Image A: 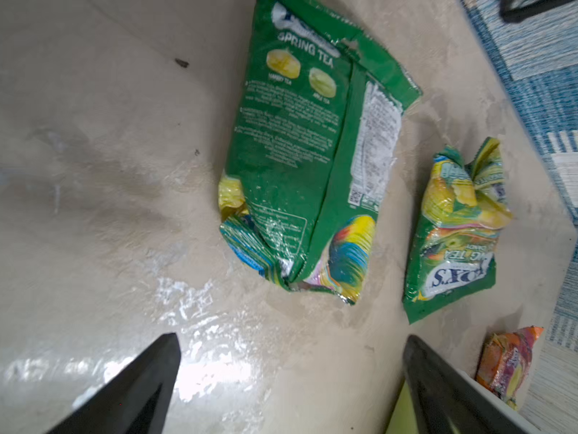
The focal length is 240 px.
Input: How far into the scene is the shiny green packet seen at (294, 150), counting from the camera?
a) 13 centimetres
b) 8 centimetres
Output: a
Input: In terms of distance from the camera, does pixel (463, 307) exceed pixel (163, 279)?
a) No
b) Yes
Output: b
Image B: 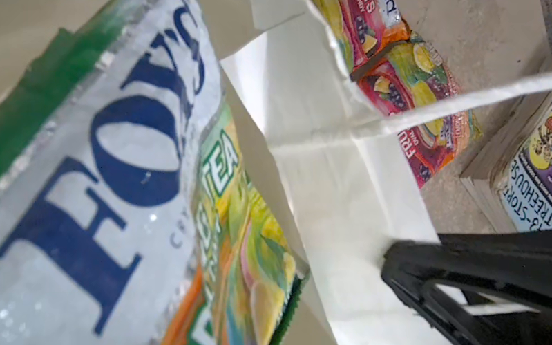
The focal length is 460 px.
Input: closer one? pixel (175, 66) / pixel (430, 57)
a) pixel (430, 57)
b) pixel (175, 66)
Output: b
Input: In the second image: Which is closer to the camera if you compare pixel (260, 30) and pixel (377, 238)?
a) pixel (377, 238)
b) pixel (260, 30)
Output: b
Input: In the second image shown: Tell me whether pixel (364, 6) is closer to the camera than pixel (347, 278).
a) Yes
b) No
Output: b
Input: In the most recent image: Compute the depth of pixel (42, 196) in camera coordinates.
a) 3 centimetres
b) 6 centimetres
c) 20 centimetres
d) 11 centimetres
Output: b
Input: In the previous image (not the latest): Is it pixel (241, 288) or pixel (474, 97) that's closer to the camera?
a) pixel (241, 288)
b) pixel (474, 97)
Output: a
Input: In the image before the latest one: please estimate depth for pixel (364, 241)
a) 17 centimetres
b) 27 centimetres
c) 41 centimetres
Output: a
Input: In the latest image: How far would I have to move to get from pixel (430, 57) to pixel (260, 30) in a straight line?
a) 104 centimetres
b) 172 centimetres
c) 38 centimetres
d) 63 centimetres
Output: c
